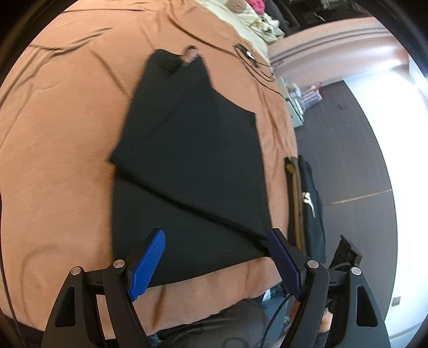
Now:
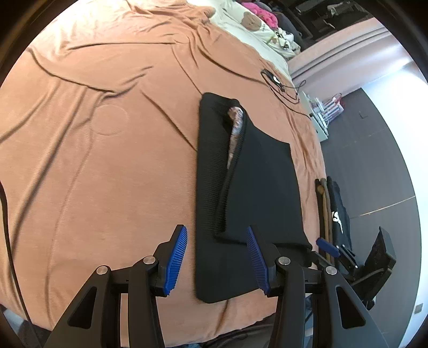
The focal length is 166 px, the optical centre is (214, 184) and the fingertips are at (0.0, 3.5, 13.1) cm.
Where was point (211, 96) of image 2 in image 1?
[164, 53]
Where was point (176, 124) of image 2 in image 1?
[118, 77]
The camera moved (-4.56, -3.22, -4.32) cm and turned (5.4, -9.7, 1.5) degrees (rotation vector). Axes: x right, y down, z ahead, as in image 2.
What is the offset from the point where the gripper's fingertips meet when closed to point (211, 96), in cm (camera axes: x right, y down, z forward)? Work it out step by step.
Match in image 1: (164, 53)
Lens distortion: too large to triangulate
Estimated depth ~ 28.0 cm
Right of the camera ~ -0.6 cm
Down from the camera ~ -16.6 cm
Offset = (right, down, depth) - fingertips = (-0.6, -16.6, 28.0) - (0.0, 3.5, 13.1) = (-0.6, -20.1, 14.9) cm
Between the fingers? no
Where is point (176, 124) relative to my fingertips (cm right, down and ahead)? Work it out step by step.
Match in image 1: (118, 77)
Lens distortion: too large to triangulate
Estimated depth ~ 23.0 cm
Right of the camera ~ -5.6 cm
Down from the camera ~ -9.0 cm
Offset = (right, down, depth) - fingertips = (-5.6, -9.0, 23.0) - (0.0, 3.5, 13.1) = (-5.6, -12.5, 9.9) cm
Between the fingers? no
